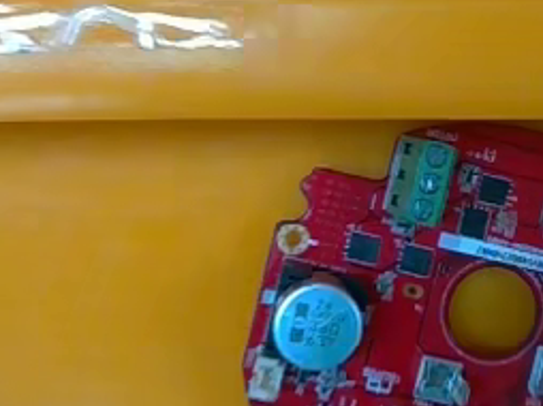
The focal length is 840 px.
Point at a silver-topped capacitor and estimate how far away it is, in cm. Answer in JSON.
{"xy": [317, 321], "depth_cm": 15.0}
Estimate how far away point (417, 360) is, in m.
0.167
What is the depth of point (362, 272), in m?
0.165
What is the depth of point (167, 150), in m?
0.165
